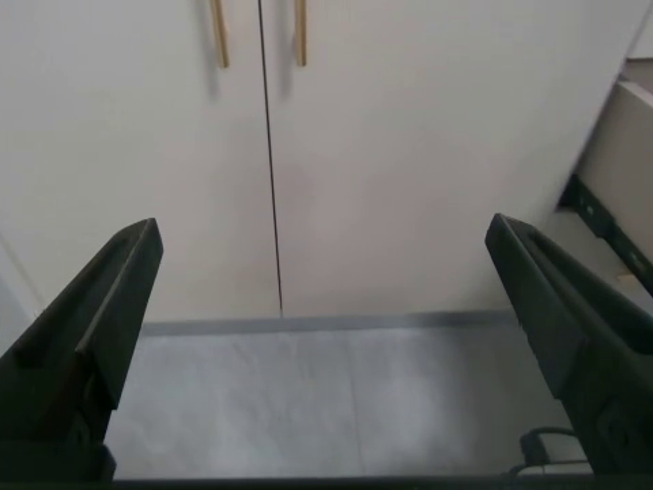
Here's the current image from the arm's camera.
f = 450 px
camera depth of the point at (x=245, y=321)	0.896 meters.
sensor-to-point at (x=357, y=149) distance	0.566 meters.
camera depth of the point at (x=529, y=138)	0.581 meters.
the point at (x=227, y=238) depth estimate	0.650 meters.
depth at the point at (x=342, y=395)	0.818 meters.
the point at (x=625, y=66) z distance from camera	0.545 meters.
